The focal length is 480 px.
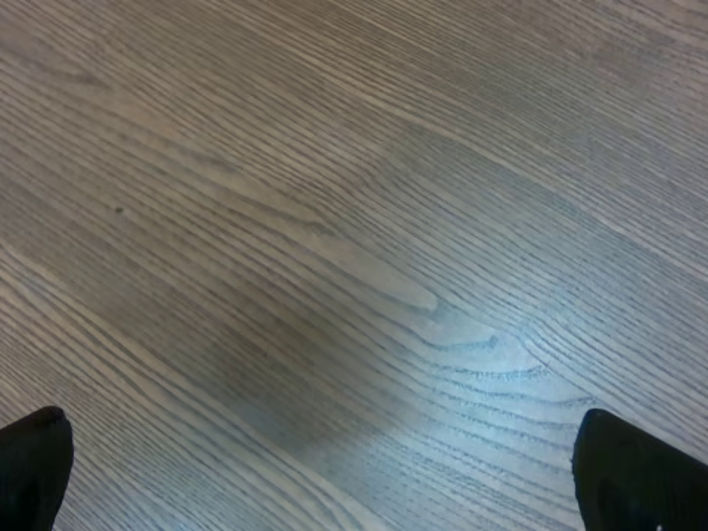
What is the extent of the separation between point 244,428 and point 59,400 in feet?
0.378

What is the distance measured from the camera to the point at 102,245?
28.7 centimetres

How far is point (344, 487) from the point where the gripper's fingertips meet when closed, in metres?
0.198

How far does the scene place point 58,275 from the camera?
28.5 cm

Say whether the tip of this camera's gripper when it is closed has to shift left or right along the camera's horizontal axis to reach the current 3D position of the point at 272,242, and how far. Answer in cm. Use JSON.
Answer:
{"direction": "left", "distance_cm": 4.1}

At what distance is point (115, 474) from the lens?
0.271 m

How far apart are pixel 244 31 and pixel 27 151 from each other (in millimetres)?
161

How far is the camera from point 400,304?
0.282 metres

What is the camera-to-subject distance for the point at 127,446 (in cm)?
27.2

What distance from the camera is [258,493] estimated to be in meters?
0.269

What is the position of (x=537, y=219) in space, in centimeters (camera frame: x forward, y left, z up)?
(28.9, -10.6, 2.7)

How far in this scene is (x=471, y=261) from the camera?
0.286 metres

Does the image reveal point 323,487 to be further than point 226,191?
No

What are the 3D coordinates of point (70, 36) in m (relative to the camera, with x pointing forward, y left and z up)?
(0.304, 0.190, 0.154)

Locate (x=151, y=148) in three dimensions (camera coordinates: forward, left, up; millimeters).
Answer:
(294, 129, 74)

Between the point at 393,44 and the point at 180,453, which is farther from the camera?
the point at 393,44

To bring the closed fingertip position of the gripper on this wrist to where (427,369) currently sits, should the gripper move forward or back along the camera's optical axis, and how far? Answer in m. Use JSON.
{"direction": "forward", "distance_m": 0.183}

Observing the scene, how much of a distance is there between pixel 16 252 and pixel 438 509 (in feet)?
0.979

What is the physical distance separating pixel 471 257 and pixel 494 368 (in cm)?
6.4

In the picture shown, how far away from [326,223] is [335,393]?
10.0 centimetres

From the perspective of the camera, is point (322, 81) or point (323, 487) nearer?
point (323, 487)

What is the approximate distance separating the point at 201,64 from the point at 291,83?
6.1 cm

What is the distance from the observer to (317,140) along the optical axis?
29.4 cm

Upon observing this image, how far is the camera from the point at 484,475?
0.271 m

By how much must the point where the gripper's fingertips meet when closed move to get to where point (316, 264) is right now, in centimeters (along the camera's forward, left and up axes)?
(19.0, 1.4, 3.4)
